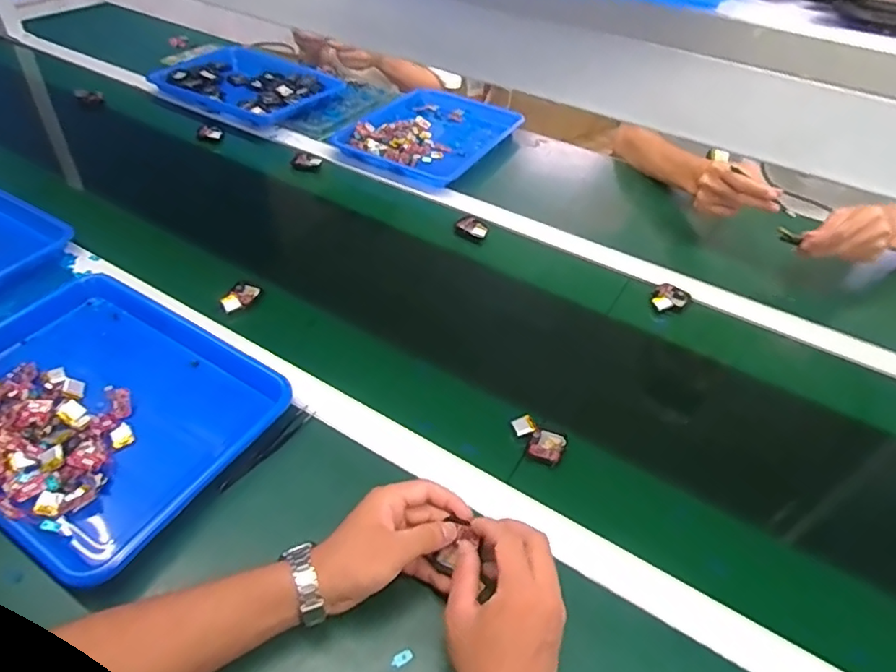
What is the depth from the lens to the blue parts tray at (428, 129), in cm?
107.6
